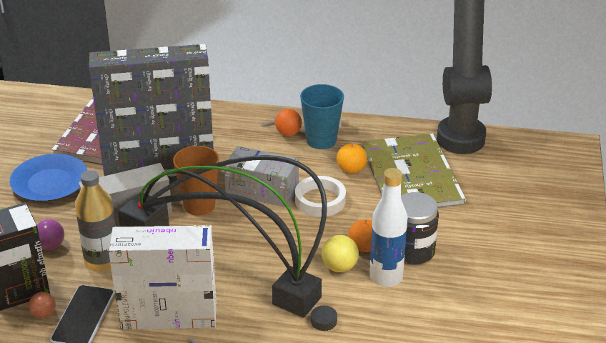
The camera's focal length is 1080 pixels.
The camera sees pixel (136, 135) at a depth of 207 cm.
The range from the camera to the box at (164, 276) is 176 cm.
The camera's distance to the ball at (288, 122) comes out to 225 cm.
Measured from the camera, the farther of the book at (415, 167) and pixel (158, 286) is the book at (415, 167).
